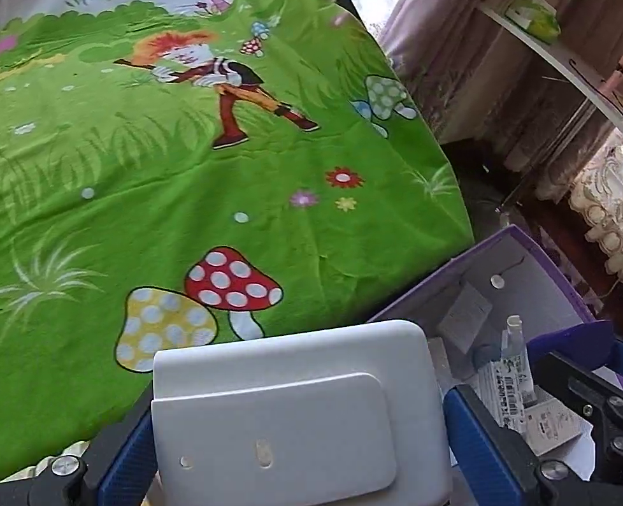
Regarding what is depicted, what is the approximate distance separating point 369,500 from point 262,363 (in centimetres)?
4.9

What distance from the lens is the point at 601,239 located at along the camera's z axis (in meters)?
1.367

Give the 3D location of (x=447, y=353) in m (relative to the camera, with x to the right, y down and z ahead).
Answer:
(0.134, 0.097, 0.362)

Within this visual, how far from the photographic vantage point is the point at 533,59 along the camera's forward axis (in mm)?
1249

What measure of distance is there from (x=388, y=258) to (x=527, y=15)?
2.962ft

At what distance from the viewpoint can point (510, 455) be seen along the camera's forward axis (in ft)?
0.236

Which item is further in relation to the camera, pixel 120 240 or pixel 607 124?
pixel 607 124

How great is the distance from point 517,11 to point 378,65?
728mm

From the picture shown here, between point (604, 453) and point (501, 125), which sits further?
point (501, 125)

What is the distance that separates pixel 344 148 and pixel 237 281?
0.620 feet

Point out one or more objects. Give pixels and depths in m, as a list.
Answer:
- white plastic box (297, 432): 0.094 m
- purple storage box (527, 253): 0.378 m

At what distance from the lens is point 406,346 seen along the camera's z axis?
0.110 m

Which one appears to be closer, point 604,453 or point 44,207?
point 604,453

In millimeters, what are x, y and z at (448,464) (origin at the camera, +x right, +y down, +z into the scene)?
(40, 61, 98)

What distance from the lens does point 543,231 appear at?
161.3 cm

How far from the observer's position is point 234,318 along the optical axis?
0.241 m

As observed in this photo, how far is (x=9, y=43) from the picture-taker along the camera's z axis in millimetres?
357

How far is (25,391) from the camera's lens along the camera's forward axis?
6.79 inches
